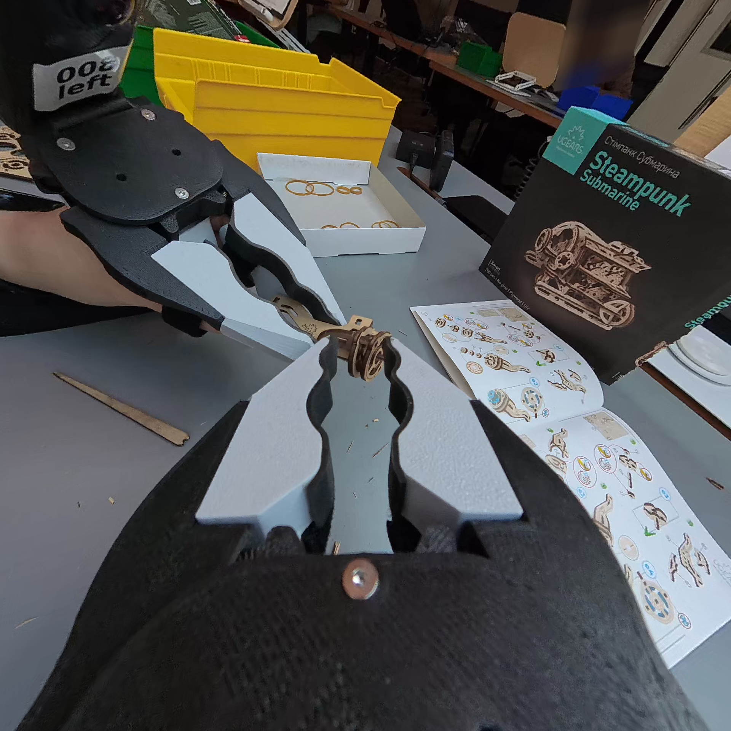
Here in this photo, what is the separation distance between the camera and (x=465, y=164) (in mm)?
2399

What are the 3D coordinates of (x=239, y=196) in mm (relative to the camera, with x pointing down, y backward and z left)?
(-91, -166, 68)

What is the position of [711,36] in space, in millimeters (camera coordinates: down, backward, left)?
(-2920, -2724, -3072)

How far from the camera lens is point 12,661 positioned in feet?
0.43

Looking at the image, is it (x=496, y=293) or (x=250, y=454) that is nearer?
(x=250, y=454)

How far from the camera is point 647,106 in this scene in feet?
10.38

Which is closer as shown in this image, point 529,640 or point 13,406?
point 529,640

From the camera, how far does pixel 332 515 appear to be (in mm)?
190

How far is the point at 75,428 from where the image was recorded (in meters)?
0.19

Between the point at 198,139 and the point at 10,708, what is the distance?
0.859ft

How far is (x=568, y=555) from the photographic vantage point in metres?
0.06

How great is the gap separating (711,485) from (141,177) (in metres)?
0.46

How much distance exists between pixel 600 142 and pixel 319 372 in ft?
1.06

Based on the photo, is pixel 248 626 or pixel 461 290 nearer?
pixel 248 626

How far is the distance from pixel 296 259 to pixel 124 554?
0.492 feet

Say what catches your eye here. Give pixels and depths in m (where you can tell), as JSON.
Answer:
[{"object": "strip", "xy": [122, 409], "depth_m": 0.201}, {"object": "yellow bin", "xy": [276, 107], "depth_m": 0.381}, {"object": "bracket", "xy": [304, 320]}]

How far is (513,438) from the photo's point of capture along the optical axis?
0.08m

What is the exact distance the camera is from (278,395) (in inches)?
3.82
